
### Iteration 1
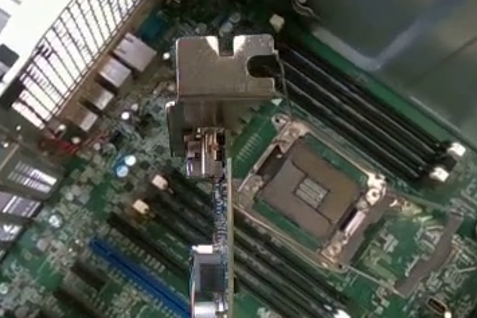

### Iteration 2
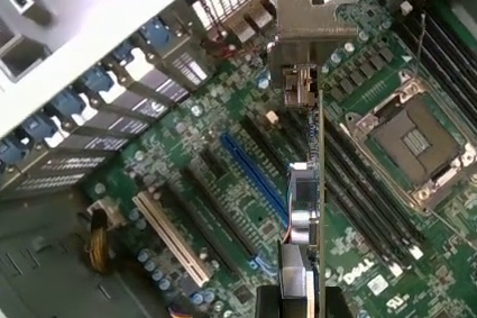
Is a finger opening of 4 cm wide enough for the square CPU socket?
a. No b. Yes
a.
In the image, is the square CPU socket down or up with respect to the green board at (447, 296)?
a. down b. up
b.
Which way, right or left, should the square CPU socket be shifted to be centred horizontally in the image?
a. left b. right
a.
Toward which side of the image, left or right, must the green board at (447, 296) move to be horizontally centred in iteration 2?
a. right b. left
b.
